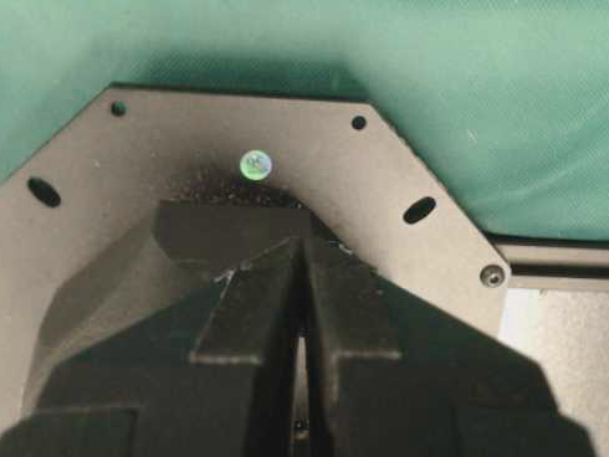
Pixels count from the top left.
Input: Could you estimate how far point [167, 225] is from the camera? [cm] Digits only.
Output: 25.3
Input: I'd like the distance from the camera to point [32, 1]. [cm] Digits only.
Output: 25.7
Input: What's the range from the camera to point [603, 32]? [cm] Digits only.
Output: 27.3
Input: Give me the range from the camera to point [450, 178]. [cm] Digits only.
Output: 29.1
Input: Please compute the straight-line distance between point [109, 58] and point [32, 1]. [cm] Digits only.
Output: 2.9
